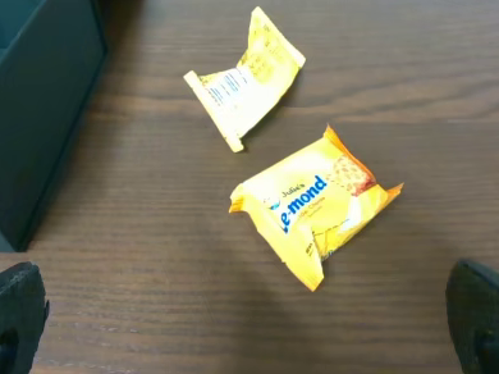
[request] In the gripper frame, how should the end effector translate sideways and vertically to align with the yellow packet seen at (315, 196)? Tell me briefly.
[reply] Move 0.037 metres to the right and 0.039 metres down.
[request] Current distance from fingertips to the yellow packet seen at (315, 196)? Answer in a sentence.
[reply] The distance separating the yellow packet seen at (315, 196) from the fingertips is 0.118 metres.
